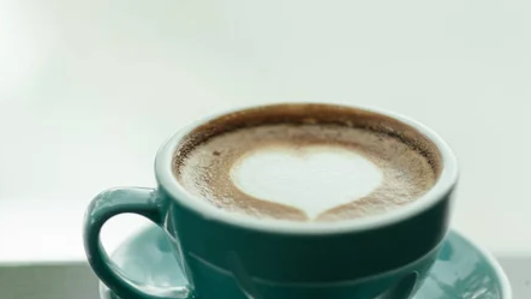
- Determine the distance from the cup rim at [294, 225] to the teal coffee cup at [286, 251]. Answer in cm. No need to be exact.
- approx 1 centimetre
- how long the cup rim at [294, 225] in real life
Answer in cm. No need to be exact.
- It measures roughly 10 centimetres.
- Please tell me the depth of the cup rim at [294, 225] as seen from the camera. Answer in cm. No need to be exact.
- It's about 43 centimetres away.
